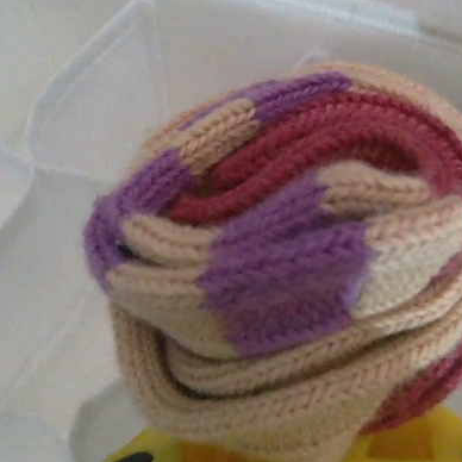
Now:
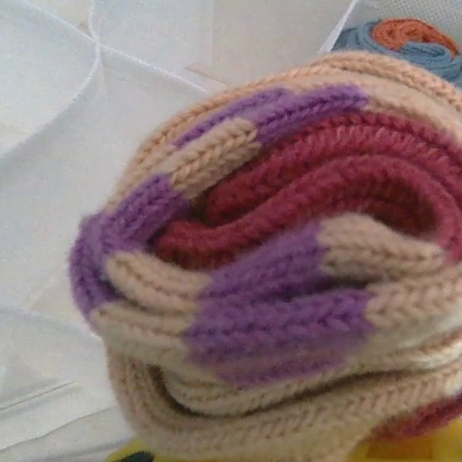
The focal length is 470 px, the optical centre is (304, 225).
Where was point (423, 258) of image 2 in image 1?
moved
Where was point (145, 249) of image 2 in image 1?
moved
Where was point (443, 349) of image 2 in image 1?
moved
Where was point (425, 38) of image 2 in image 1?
hidden
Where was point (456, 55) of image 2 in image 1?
hidden
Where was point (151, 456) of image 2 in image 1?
on the gripper
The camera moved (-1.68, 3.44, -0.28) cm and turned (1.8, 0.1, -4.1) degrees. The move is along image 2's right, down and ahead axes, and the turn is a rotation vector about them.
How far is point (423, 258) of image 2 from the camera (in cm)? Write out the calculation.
In image 1: it moved, so can't triangulate
Estimated depth: about 4.9 cm
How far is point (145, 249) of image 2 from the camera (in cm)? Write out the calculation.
In image 1: it moved, so can't triangulate
Estimated depth: about 5.4 cm
